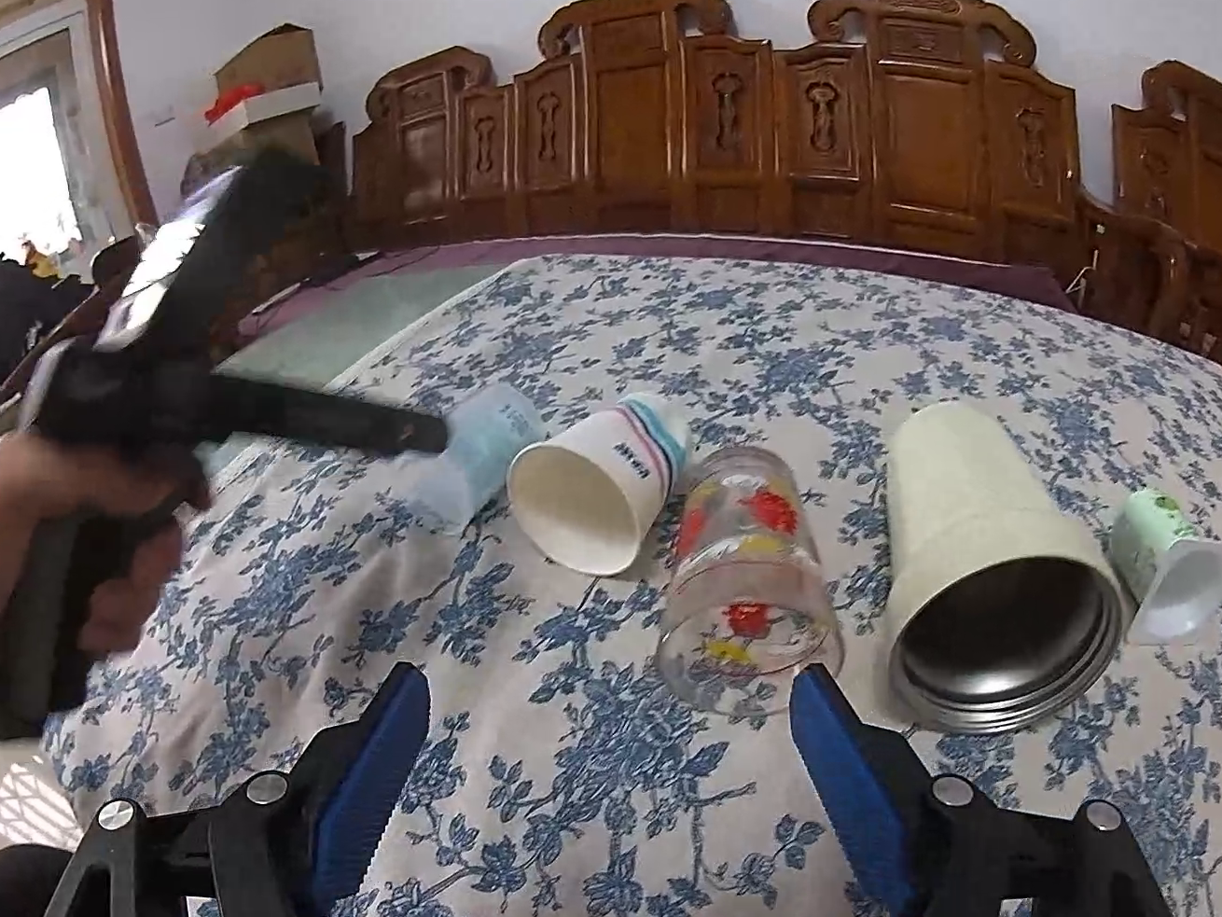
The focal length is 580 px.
[INFO] approx. length of the white paper cup: 9 cm
[INFO] the white paper cup aperture needed: 6 cm
